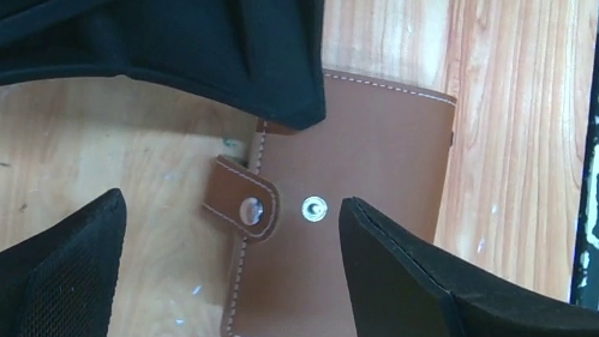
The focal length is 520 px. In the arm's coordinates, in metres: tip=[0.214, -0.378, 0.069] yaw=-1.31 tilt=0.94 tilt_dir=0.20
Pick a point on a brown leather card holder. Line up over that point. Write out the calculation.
Brown leather card holder: pixel (372, 155)
Going straight down, the gripper lands at: (225, 194)
Gap right in the picture ≈ 0.054 m
Gap up in the picture ≈ 0.015 m
Picture right, in the arm's axes = (cos(yaw), sin(yaw)) = (cos(-1.31), sin(-1.31)) = (0.258, -0.966)
Picture up, in the arm's axes = (-sin(yaw), cos(yaw)) = (0.966, 0.258)
Move = gap right * picture right + gap up * picture up = 0.054 * (0.258, -0.966) + 0.015 * (0.966, 0.258) = (0.028, -0.048) m
Target = tip + move = (0.214, -0.378) + (0.028, -0.048) = (0.242, -0.426) m
Length of the move = sqrt(0.028^2 + (-0.048)^2) = 0.056 m
Already lined up (within 0.02 m)? 0.056 >= 0.02, so no
